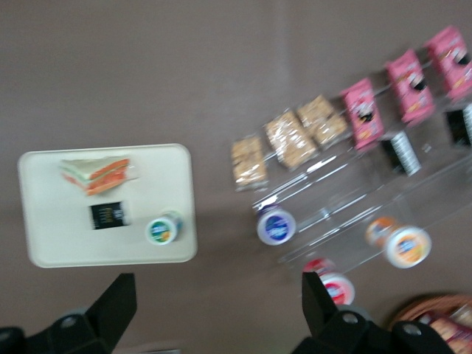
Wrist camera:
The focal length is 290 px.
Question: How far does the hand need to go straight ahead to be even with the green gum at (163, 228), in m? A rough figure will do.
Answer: 0.39 m in the pointing direction.

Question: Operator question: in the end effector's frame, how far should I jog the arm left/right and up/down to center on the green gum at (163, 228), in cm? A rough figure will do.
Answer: The gripper should go 14 cm to the left and 10 cm down.

